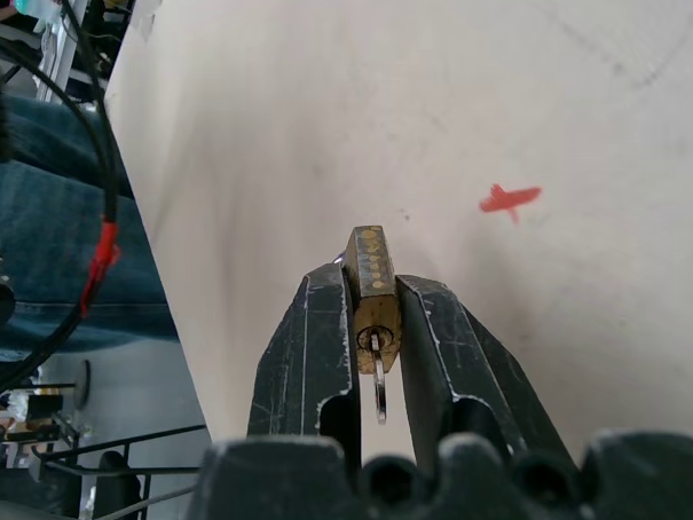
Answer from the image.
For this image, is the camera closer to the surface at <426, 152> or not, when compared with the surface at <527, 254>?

no

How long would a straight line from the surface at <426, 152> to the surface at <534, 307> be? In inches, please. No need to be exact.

Roughly 2 in.

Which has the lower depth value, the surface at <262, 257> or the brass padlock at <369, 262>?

The nearer one is the brass padlock at <369, 262>.

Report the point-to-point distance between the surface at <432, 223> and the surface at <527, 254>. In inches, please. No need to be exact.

They're about 1 in apart.

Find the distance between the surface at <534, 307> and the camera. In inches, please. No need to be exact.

4 in or so.

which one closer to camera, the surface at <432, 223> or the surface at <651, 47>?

The surface at <651, 47> is closest.

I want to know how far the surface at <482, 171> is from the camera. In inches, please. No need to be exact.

Close to 4 in.

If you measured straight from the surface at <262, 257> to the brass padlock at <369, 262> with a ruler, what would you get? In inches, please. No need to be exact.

Around 4 in.

